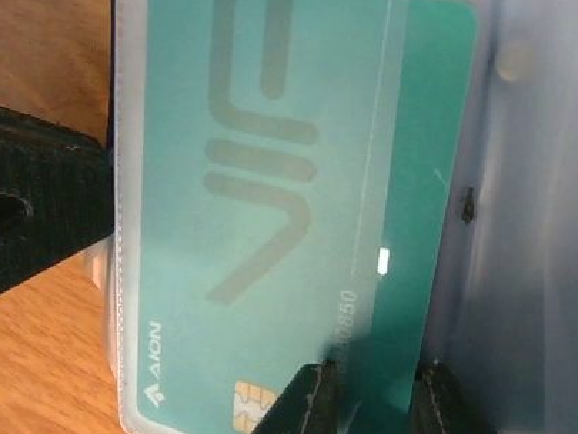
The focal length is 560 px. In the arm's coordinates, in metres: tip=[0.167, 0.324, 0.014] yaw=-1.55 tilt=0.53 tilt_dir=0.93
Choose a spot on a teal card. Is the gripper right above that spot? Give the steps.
Teal card: pixel (304, 186)
Where the gripper would land: (373, 394)
Offset right in the picture ≈ -0.008 m
Offset up in the picture ≈ 0.036 m
Picture right, in the arm's axes = (cos(yaw), sin(yaw)) = (cos(-1.55), sin(-1.55)) = (0.021, -1.000)
Picture up, in the arm's axes = (-sin(yaw), cos(yaw)) = (1.000, 0.021)
Move = offset right × picture right + offset up × picture up = -0.008 × (0.021, -1.000) + 0.036 × (1.000, 0.021) = (0.036, 0.009) m
Goal = tip + move = (0.167, 0.324) + (0.036, 0.009) = (0.203, 0.333) m
Distance to move = √(0.036² + 0.009²) = 0.037 m
Lined up (within 0.02 m)? 0.037 ≥ 0.02, so no
